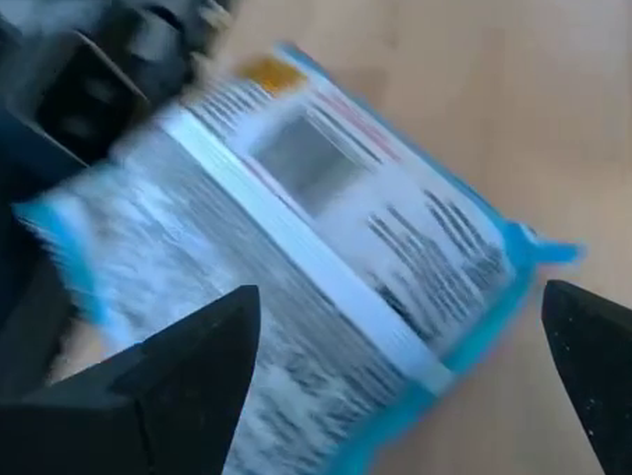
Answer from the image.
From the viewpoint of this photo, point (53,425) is 1.9 inches away.
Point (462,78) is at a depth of 7.1 inches.
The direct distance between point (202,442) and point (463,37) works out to 7.4 inches.
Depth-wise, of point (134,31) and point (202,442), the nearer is point (202,442).
